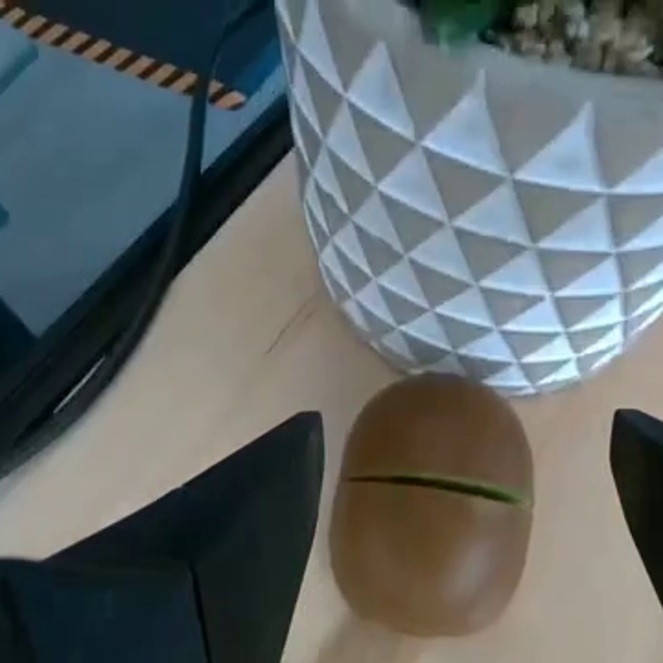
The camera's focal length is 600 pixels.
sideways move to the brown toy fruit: 0.3 in left.
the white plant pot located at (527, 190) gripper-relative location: 0.4 in right, 1.6 in up, 0.8 in forward.
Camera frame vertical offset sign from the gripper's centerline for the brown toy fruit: Down.
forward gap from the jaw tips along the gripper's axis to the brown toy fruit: 0.7 in.
